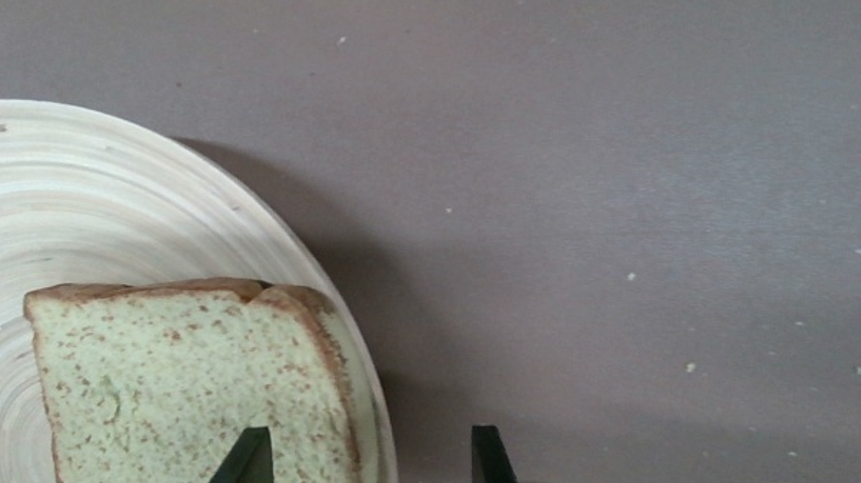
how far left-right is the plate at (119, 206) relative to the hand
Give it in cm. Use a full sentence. The lateral offset of the plate at (119, 206) from the gripper fingertips is 10 cm left.
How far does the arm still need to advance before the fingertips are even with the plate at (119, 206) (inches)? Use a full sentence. Along the gripper's pointing direction, the plate at (119, 206) lies ahead of the fingertips by 3 in.
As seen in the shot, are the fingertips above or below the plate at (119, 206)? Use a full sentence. The fingertips appear below the plate at (119, 206) in the shot.
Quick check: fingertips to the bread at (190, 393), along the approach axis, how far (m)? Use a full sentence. The forward offset of the bread at (190, 393) from the gripper's fingertips along the tool axis is 0.03 m.
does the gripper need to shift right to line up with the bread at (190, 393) nope
